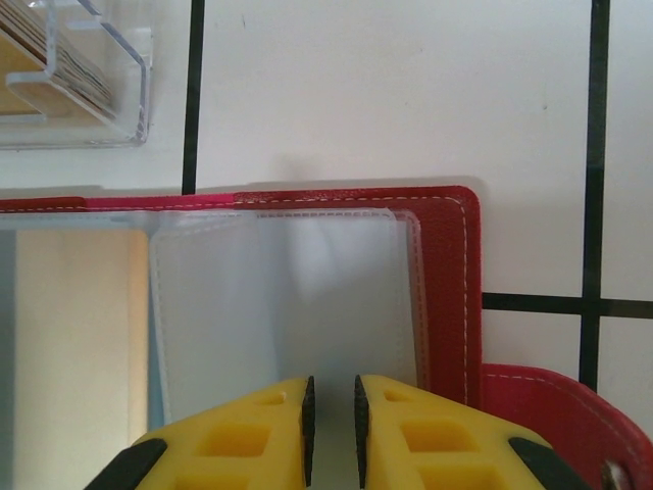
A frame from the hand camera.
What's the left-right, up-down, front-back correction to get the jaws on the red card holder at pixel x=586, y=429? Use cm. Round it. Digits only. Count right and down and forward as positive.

+5, +0, -1

